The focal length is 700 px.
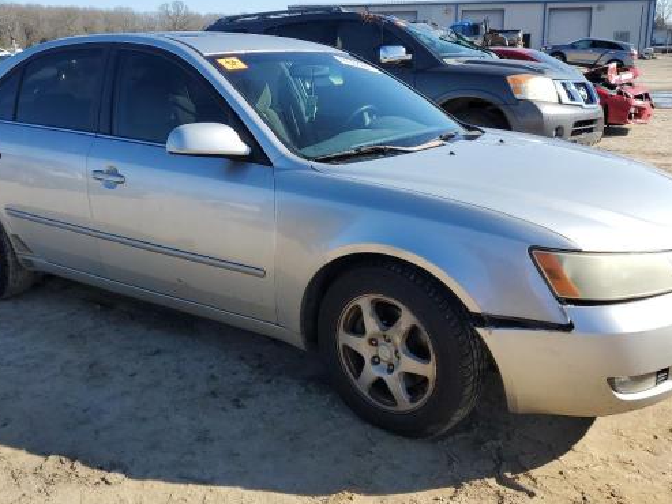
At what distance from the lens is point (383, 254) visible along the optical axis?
8.87 ft

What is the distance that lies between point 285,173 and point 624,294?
56.0 inches

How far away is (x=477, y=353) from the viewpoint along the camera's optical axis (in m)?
2.59

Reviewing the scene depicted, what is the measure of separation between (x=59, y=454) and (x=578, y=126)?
5.97 m

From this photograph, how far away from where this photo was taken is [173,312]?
13.8 feet

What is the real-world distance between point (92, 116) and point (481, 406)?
2.47 metres

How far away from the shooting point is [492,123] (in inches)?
275

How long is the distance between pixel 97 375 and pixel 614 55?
28226 millimetres

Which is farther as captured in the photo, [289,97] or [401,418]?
[289,97]

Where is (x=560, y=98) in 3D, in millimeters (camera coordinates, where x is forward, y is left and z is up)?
(7055, -2269, 1548)

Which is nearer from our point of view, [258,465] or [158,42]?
[258,465]

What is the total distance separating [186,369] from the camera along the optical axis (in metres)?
3.51

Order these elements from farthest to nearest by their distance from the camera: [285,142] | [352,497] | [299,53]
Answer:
1. [299,53]
2. [285,142]
3. [352,497]

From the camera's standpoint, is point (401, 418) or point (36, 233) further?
point (36, 233)

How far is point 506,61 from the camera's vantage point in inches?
290

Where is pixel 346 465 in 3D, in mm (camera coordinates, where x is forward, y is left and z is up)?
(2735, -42, -824)

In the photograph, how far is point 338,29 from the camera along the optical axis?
7830 millimetres

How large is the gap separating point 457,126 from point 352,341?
5.20 feet

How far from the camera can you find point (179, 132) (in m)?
2.98

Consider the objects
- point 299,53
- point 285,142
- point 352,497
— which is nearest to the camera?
point 352,497

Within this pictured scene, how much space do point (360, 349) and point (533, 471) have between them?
0.81 meters

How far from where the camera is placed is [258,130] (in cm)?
312

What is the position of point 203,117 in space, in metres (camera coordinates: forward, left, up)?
(3.31, 0.63, 0.64)
